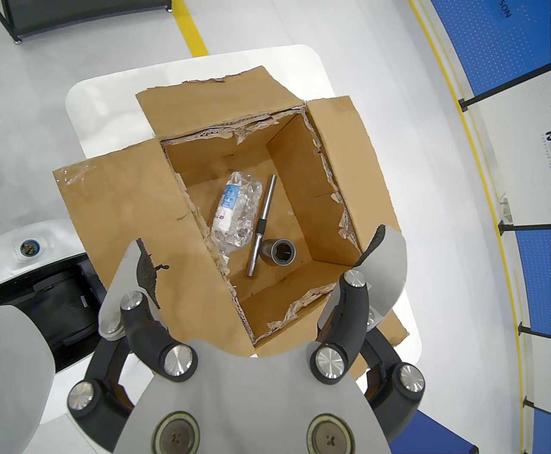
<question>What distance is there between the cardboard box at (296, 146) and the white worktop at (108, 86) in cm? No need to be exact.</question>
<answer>36 centimetres</answer>
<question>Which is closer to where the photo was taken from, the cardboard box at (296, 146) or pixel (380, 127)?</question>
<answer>The cardboard box at (296, 146) is closest.</answer>
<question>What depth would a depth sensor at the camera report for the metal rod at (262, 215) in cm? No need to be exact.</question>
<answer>The camera is 45 centimetres from the metal rod at (262, 215).</answer>
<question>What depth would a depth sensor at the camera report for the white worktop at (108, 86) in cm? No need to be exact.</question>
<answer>Its depth is about 37 centimetres.</answer>
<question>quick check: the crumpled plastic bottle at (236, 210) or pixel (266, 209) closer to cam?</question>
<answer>The crumpled plastic bottle at (236, 210) is nearer the lens.</answer>
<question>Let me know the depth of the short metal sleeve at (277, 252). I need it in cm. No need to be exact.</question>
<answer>About 43 centimetres.</answer>
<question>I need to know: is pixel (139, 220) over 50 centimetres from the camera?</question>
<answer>no</answer>
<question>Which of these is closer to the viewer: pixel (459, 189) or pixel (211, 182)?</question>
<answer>Pixel (211, 182) is nearer.</answer>
